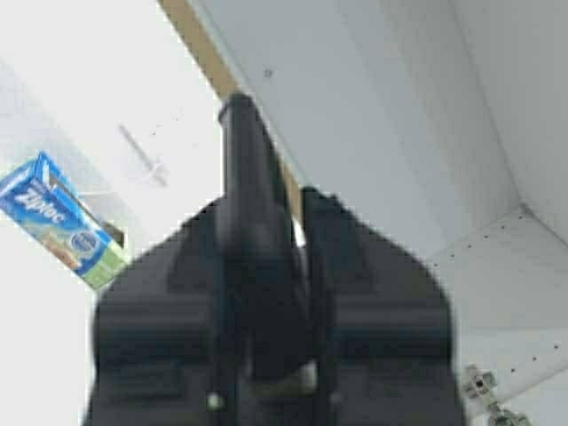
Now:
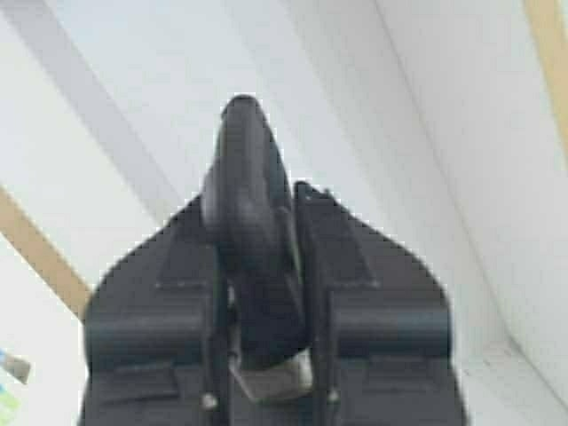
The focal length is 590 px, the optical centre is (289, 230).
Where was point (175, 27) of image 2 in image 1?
out of view
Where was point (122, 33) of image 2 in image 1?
out of view
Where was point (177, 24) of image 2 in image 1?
out of view
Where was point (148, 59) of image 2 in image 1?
out of view
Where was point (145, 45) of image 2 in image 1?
out of view
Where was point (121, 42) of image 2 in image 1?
out of view
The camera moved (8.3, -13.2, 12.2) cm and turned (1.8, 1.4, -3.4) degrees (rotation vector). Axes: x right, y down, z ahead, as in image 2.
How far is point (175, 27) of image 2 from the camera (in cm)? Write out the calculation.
Same point in image 1: out of view, so can't triangulate
Depth by eye: about 58.2 cm
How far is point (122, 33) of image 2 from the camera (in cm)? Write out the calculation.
Same point in image 1: out of view, so can't triangulate
Depth by eye: about 56.5 cm
